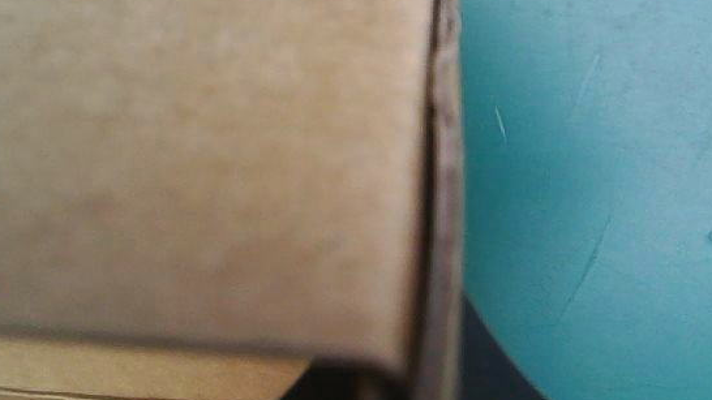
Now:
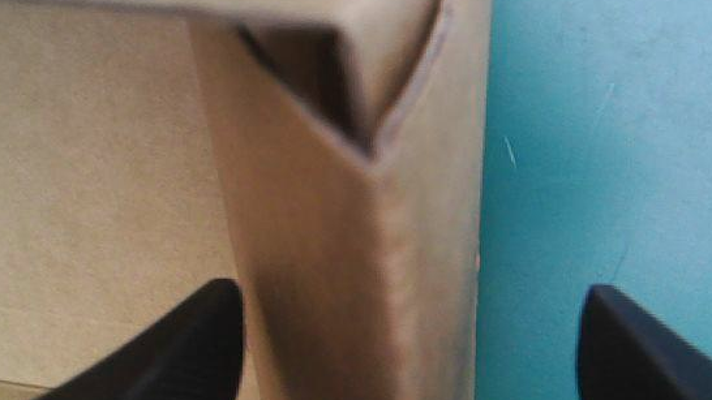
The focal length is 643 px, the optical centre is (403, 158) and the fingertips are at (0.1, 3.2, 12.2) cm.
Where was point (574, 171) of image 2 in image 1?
[560, 140]
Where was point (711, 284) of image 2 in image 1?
[691, 247]
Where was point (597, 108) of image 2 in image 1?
[582, 80]
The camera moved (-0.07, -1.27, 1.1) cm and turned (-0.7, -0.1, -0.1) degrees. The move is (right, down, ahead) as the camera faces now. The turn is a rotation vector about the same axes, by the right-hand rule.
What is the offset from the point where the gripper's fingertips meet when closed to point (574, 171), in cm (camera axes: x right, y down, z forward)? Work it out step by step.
Same point in image 1: (560, 140)
Lens distortion: small
With the camera's turn undone = (560, 140) rotated by (0.7, 0.1, 0.1) degrees = (561, 132)
Shift in y = 132 - 171 = -39 px
Pixels from centre = 132 - 158 = -26 px
Depth = (focal length · move down - pixels from centre · move ahead) / shift = (643 · (-1.27) - (-26) · 1.1) / (-39) = (-816.61 - (-28.6)) / (-39) = -788.01 / (-39) = 20.2 cm
Right of the camera = (x - centre x) · depth / focal length = (574 - 403) · 20.2 / 643 = 5.4 cm
Down from the camera = (y - centre y) · depth / focal length = (171 - 158) · 20.2 / 643 = 0.4 cm
From the fingertips = (right, down, depth) - fingertips = (5.4, 0.4, 20.2) - (0.1, 3.2, 12.2) = (5.3, -2.8, 8.0) cm
Between the fingers? no
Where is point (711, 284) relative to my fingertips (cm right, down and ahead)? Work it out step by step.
Same point in image 1: (691, 247)
Lens distortion: small
With the camera's turn undone = (691, 247) rotated by (0.7, 0.1, 0.1) degrees = (692, 240)
Shift in y = 240 - 284 = -44 px
Pixels from centre = 240 - 158 = 82 px
Depth = (focal length · move down - pixels from centre · move ahead) / shift = (643 · (-1.27) - 82 · 1.1) / (-44) = (-816.61 - 90.2) / (-44) = -906.81 / (-44) = 20.6 cm
Right of the camera ≈ 9.7 cm
Down from the camera ≈ 4.0 cm
From the fingertips = (right, down, depth) - fingertips = (9.7, 4.0, 20.6) - (0.1, 3.2, 12.2) = (9.6, 0.8, 8.4) cm
Between the fingers? no
